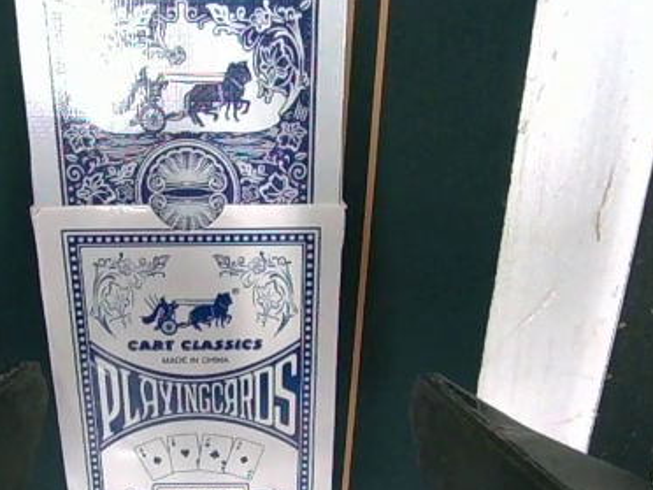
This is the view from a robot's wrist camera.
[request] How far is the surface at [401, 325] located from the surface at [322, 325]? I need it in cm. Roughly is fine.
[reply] About 3 centimeters apart.
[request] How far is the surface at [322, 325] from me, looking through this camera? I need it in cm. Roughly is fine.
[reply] It's roughly 15 centimeters from the lens.
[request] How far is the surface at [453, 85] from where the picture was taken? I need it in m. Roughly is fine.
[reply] Its depth is about 0.16 meters.
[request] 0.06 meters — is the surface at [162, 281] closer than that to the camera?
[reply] No.
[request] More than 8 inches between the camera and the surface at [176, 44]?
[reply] No.
